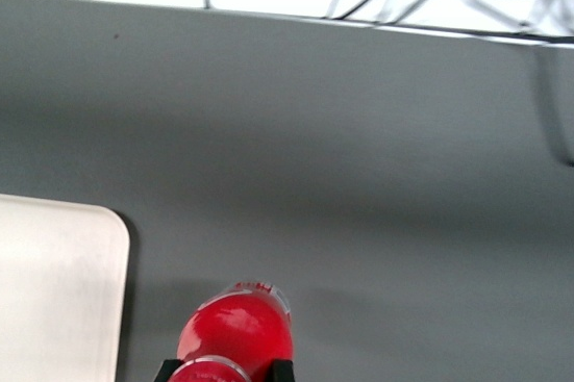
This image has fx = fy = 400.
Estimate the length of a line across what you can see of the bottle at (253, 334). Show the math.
True size ≈ 4.4 cm
Endpoints: (197, 309), (293, 352)
Size in the image = √((293 - 197)² + (352 - 309)²) = 105 px
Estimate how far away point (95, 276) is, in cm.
41.5
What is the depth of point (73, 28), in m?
0.407
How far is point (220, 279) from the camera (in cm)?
41.7
